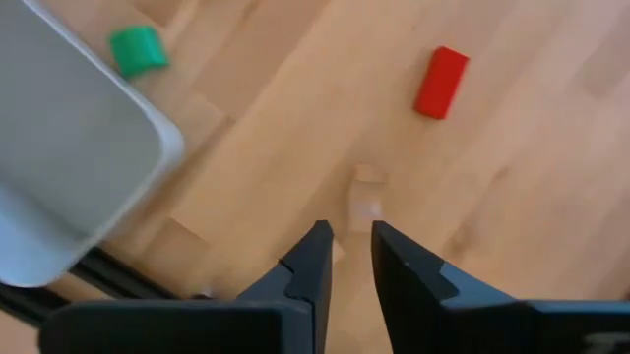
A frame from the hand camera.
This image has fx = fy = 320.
The red block at column 447, row 65, left of the hand or right of it? Reply in plain English.
Pretty sure it's right.
left shift needed to align gripper with the green block at column 139, row 52?
Yes
In the gripper's own frame, what's the up/down move from the current aim to the red block at column 447, row 65, in m? Reply in plain English.
You need 0.056 m up.
According to the camera on the gripper, do we move up or down to point at the green block at column 139, row 52? Reply in plain English.
Move up in the image.
Tool tip moves 0.1 m along its heading. Still short of the red block at column 447, row 65 afterwards?
Yes
